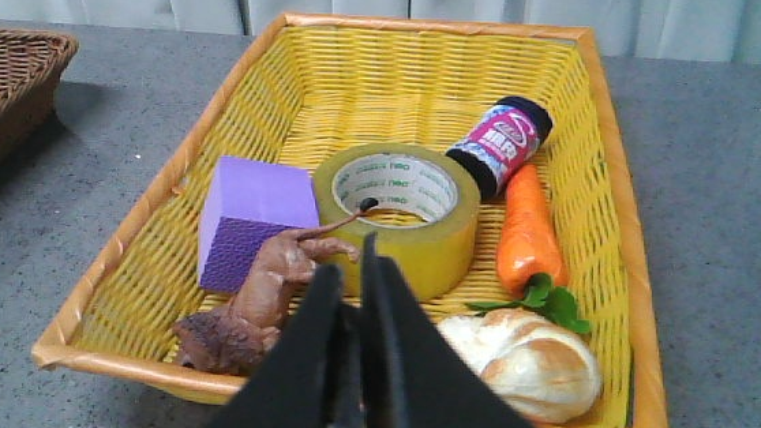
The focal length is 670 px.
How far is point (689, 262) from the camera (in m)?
0.450
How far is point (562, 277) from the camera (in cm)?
38.8
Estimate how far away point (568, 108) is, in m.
0.520
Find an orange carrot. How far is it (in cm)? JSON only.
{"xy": [529, 250], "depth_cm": 39.6}
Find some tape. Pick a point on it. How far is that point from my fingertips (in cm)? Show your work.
Where the fingertips would meet: pixel (361, 312), depth ≈ 11.7 cm
Tape: pixel (413, 181), depth ≈ 47.1 cm
Ahead = object depth - fingertip depth = 47.1 - 11.7 = 35.4 cm
Right of the fingertips ≈ 4.6 cm
Down from the fingertips ≈ 0.5 cm
Straight-line distance = √(ahead² + right² + down²) = √(35.4² + 4.6² + 0.5²) = 35.7 cm
